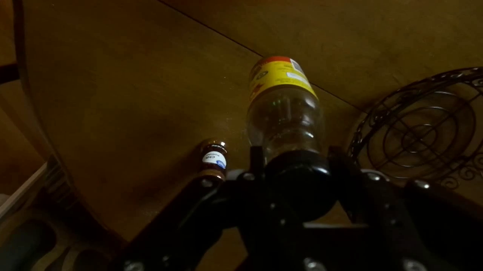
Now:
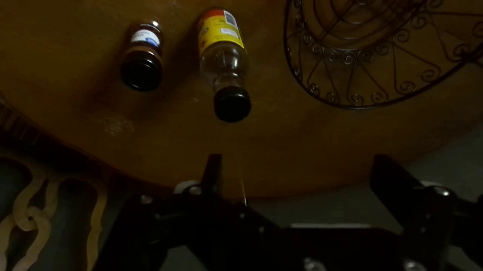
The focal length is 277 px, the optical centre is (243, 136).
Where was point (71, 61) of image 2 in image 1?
[141, 161]
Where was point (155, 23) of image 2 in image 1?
[223, 143]
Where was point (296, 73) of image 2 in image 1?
hidden
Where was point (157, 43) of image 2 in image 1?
[224, 165]
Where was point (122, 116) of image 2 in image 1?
hidden
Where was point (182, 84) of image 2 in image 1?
hidden
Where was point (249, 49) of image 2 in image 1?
hidden
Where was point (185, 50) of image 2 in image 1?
[242, 166]
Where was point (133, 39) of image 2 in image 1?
[206, 159]
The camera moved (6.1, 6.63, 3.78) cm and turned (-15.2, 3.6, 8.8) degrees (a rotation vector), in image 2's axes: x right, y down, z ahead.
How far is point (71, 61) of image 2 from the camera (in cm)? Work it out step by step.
Match in image 1: (141, 161)
Lens distortion: small
Corrected for the turn = (141, 161) rotated by (15.2, -3.6, -8.8) degrees = (120, 104)
Parallax in x = 120 - 71 = 49 px
Pixels from centre = 120 - 243 = -123 px
Depth = (focal length · move right - pixels from centre · move ahead) / parallax = (277 · 6.1 - (-123) · 3.78) / 49 = (1689.7 - (-464.94)) / 49 = 2154.64 / 49 = 44.0 cm
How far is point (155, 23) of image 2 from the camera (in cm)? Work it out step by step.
Match in image 1: (223, 143)
Lens distortion: small
Corrected for the turn = (223, 143) rotated by (15.2, -3.6, -8.8) degrees = (200, 73)
Parallax in y = 73 - 23 = 50 px
Pixels from centre = 73 - 136 = -63 px
Depth = (focal length · move down - pixels from centre · move ahead) / parallax = (277 · 6.63 - (-63) · 3.78) / 50 = (1836.51 - (-238.14)) / 50 = 2074.65 / 50 = 41.5 cm
